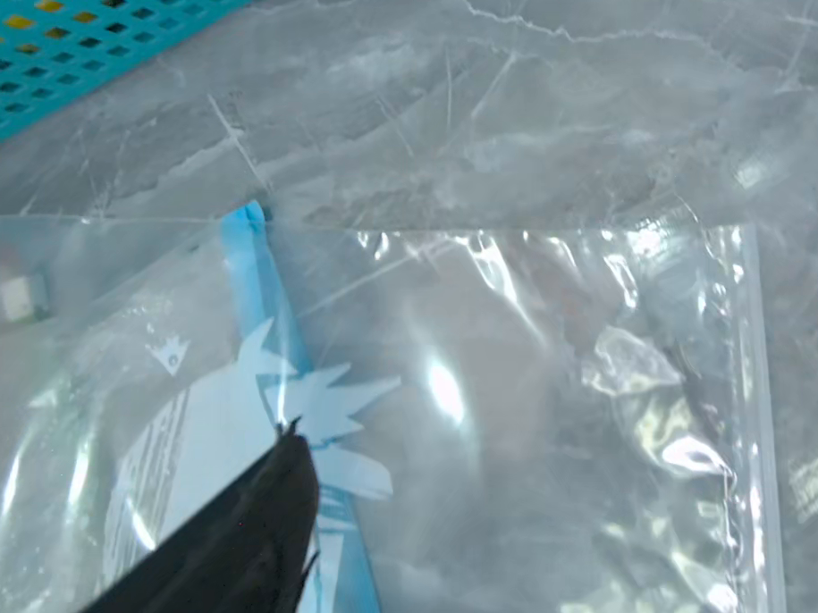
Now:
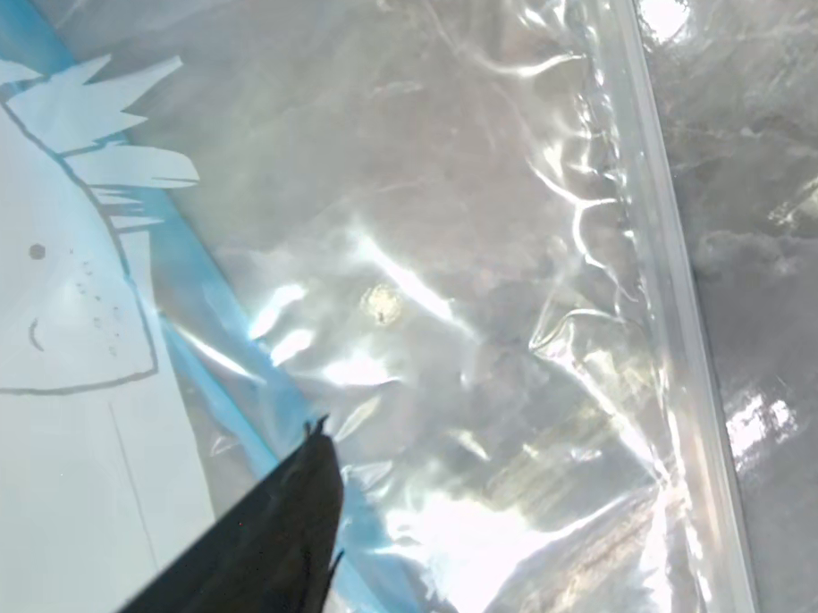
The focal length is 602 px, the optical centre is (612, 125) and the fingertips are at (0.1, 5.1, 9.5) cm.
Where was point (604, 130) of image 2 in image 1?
[734, 539]
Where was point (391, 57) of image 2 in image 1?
[570, 424]
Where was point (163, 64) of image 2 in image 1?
[386, 380]
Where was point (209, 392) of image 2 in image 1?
out of view
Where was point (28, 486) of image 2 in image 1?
out of view
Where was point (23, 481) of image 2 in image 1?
out of view
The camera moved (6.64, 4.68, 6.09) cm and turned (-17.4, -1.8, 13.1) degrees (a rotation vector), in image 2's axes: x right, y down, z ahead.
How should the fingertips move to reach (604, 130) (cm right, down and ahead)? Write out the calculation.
In image 1: (734, 539)
Lens distortion: small
With the camera's turn undone = (734, 539) rotated by (17.4, 1.8, -13.1) degrees = (797, 280)
Parallax in x = 797 − 604 = 193 px
Pixels from centre = 797 − 612 = 185 px
Depth = (focal length × move right − pixels from centre × move ahead) ÷ parallax = (602 × 6.64 − 185 × 6.09) ÷ 193 = (3997.28 − 1126.65) ÷ 193 = 2870.63 ÷ 193 = 14.9 cm
Right of the camera = (x − centre x) × depth ÷ focal length = (604 − 612) × 14.9 ÷ 602 = -0.2 cm
Down from the camera = (y − centre y) × depth ÷ focal length = (130 − 125) × 14.9 ÷ 602 = 0.1 cm
From the fingertips = (right, down, depth) − fingertips = (-0.2, 0.1, 14.9) − (0.1, 5.1, 9.5) = (-0.3, -5.0, 5.4) cm
Is that point where the fingertips would close? no
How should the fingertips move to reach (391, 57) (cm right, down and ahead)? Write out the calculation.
In image 1: (570, 424)
Lens distortion: small
With the camera's turn undone = (570, 424) rotated by (17.4, 1.8, -13.1) degrees = (635, 221)
Parallax in x = 635 − 391 = 244 px
Pixels from centre = 635 − 612 = 23 px
Depth = (focal length × move right − pixels from centre × move ahead) ÷ parallax = (602 × 6.64 − 23 × 6.09) ÷ 244 = (3997.28 − 140.07) ÷ 244 = 3857.21 ÷ 244 = 15.8 cm
Right of the camera = (x − centre x) × depth ÷ focal length = (391 − 612) × 15.8 ÷ 602 = -5.8 cm
Down from the camera = (y − centre y) × depth ÷ focal length = (57 − 125) × 15.8 ÷ 602 = -1.8 cm
From the fingertips = (right, down, depth) − fingertips = (-5.8, -1.8, 15.8) − (0.1, 5.1, 9.5) = (-5.9, -6.9, 6.3) cm
Is that point where the fingertips would close? no
